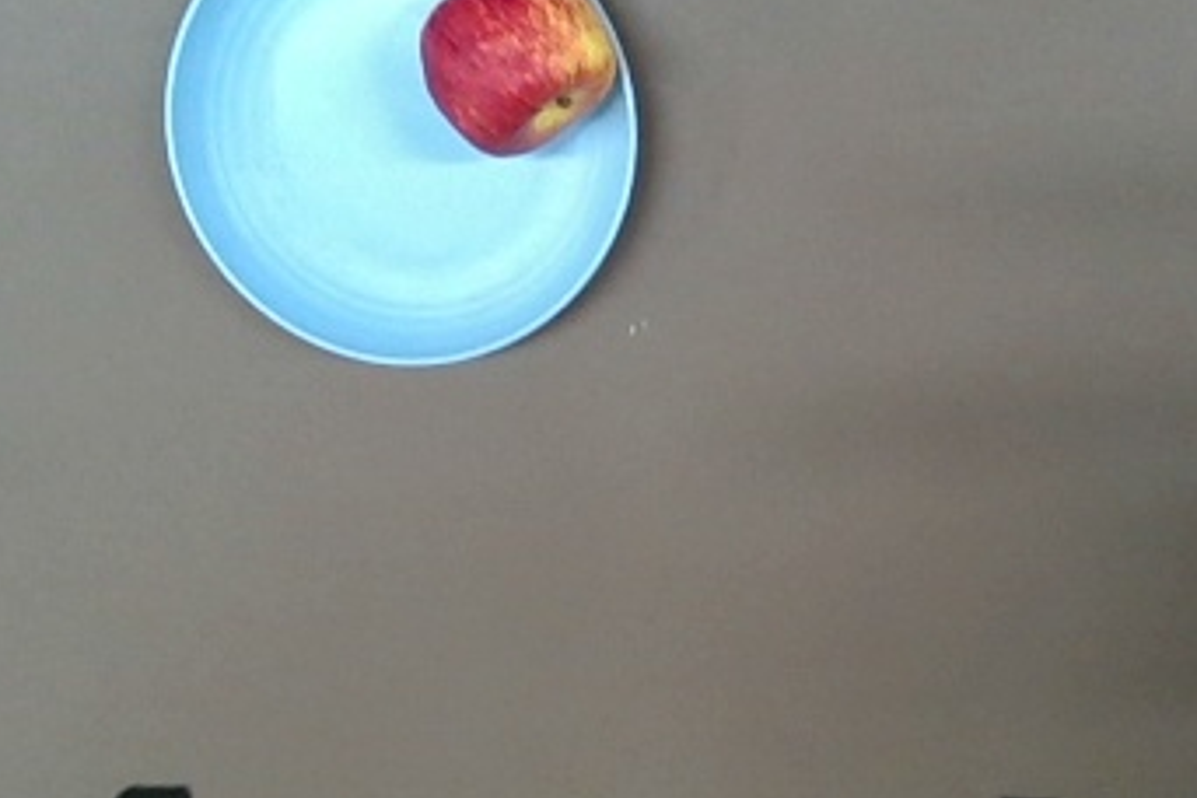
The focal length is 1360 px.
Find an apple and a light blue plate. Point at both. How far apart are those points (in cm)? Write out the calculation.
Apple: at (519, 54), depth ~ 50.4 cm
Light blue plate: at (404, 246), depth ~ 59.0 cm
Difference in the image plane ~ 8.8 cm
Depth difference = 59.0 - 50.4 = 8.6 cm
Total distance = sqrt(difference in the image plane**2 + depth difference**2) = sqrt(8.8**2 + 8.6**2) = 12.3 cm
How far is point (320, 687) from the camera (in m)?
0.651
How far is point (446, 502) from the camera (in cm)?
62.5
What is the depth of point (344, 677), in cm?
64.9
